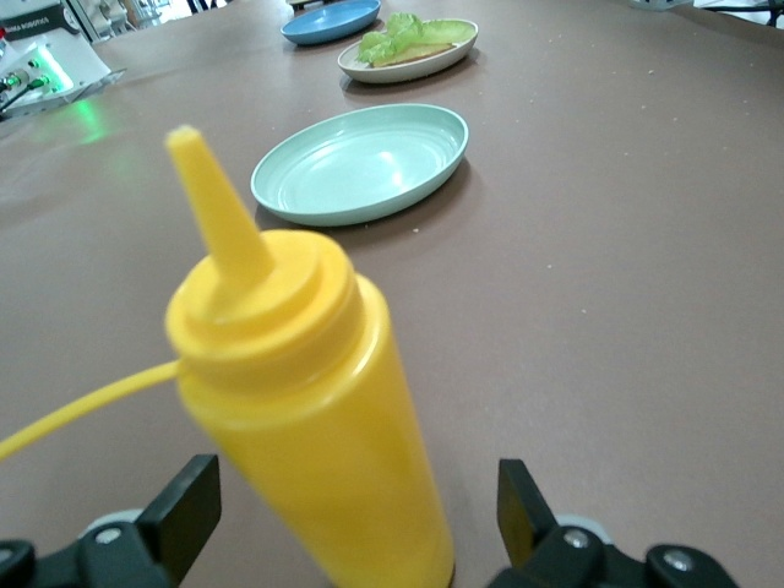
How much approach distance remains between the fingertips and the plate @ column 363, row 164? Answer: The plate @ column 363, row 164 lies ahead of the gripper tips, along the gripper axis, by 30.4 cm.
distance left right from fingers to the yellow bottle? Answer: Compared with the fingertips, the yellow bottle sits off to the side by 0.8 cm left.
To center the plate @ column 363, row 164 on the gripper's axis, what sideways and vertical motion is required? Answer: The alignment correction needed for the plate @ column 363, row 164 in the tool frame is 1.6 cm left and 15.0 cm up.
